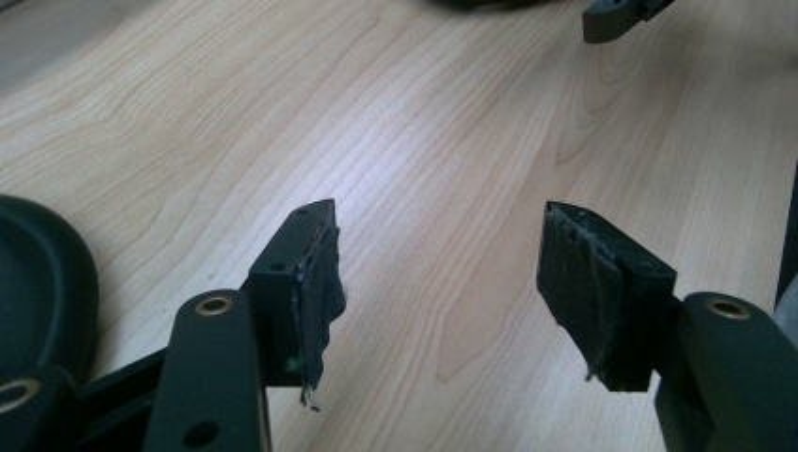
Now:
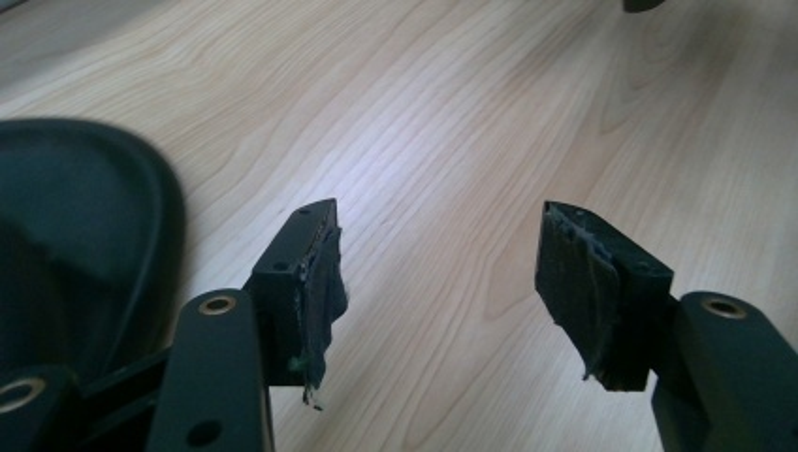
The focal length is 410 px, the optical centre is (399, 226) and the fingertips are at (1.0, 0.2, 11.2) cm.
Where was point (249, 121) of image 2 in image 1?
[176, 176]
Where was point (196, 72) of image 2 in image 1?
[117, 124]
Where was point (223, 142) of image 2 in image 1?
[146, 201]
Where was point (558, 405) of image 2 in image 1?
out of view
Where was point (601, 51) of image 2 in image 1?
[556, 74]
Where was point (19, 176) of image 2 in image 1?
out of view
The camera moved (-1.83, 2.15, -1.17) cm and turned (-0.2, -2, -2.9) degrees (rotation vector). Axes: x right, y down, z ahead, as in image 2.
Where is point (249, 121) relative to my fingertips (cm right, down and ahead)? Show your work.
Same point in image 1: (176, 176)
Lens distortion: small
Without the rotation = (176, 176) rotated by (0.2, 2, 2.9) degrees = (197, 165)
Parallax in x = 197 - 249 = -52 px
Pixels from centre = 197 - 399 = -202 px
Depth = (focal length * move right - pixels from centre * move ahead) / parallax = (410 * (-1.83) - (-202) * (-1.17)) / (-52) = (-750.3 - 236.34) / (-52) = -986.64 / (-52) = 19.0 cm
Right of the camera = (x - centre x) * depth / focal length = (249 - 399) * 19.0 / 410 = -7.0 cm
Down from the camera = (y - centre y) * depth / focal length = (121 - 226) * 19.0 / 410 = -4.9 cm
From the fingertips = (right, down, depth) - fingertips = (-7.0, -4.9, 19.0) - (1.0, 0.2, 11.2) = (-8.0, -5.1, 7.8) cm
Would the fingertips close on that exact spot? no
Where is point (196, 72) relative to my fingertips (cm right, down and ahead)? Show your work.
Same point in image 1: (117, 124)
Lens distortion: small
Without the rotation = (117, 124) rotated by (0.2, 2, 2.9) degrees = (143, 111)
Parallax in x = 143 - 196 = -53 px
Pixels from centre = 143 - 399 = -256 px
Depth = (focal length * move right - pixels from centre * move ahead) / parallax = (410 * (-1.83) - (-256) * (-1.17)) / (-53) = (-750.3 - 299.52) / (-53) = -1049.82 / (-53) = 19.8 cm
Right of the camera = (x - centre x) * depth / focal length = (196 - 399) * 19.8 / 410 = -9.8 cm
Down from the camera = (y - centre y) * depth / focal length = (72 - 226) * 19.8 / 410 = -7.4 cm
From the fingertips = (right, down, depth) - fingertips = (-9.8, -7.4, 19.8) - (1.0, 0.2, 11.2) = (-10.8, -7.6, 8.6) cm
Would the fingertips close on that exact spot? no
